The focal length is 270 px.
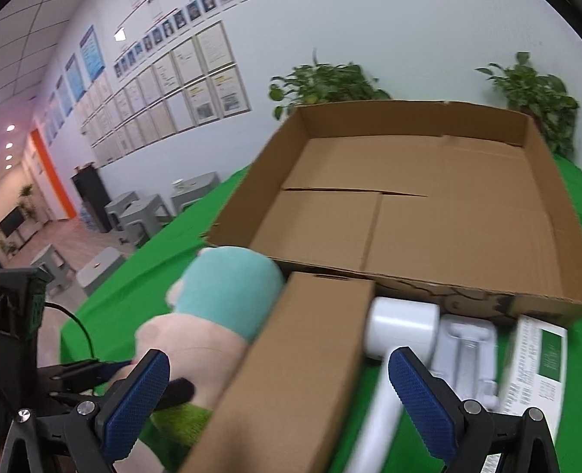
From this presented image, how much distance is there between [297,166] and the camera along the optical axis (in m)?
0.511

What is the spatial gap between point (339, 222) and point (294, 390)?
0.258m

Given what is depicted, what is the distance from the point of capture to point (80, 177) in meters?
2.918

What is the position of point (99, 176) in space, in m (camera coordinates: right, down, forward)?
(-2.840, -0.998, 3.169)

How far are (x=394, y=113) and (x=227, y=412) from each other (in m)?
0.520

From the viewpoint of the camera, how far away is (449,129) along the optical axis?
0.405 m

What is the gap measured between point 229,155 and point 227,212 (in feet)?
5.599

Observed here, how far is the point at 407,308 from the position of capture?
21.6 cm

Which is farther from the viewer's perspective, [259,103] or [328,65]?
[259,103]

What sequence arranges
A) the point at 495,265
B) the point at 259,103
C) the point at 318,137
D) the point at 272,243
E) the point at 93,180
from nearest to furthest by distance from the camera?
the point at 495,265, the point at 272,243, the point at 318,137, the point at 259,103, the point at 93,180

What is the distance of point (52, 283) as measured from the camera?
2.310 meters

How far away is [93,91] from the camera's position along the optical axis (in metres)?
2.248

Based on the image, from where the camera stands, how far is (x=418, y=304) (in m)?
0.218

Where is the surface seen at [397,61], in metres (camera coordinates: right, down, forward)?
(0.527, -0.872, 1.019)

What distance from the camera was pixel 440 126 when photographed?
410 mm

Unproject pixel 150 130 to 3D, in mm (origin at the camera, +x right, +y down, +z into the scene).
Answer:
(-1326, -1070, 2175)

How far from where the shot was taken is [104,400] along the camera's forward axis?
60 mm

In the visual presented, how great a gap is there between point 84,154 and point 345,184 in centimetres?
442.1

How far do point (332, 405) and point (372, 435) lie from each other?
47mm

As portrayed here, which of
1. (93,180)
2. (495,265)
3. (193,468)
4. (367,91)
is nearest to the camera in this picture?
(193,468)

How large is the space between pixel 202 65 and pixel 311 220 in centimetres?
181.5

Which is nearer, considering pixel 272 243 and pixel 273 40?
pixel 272 243
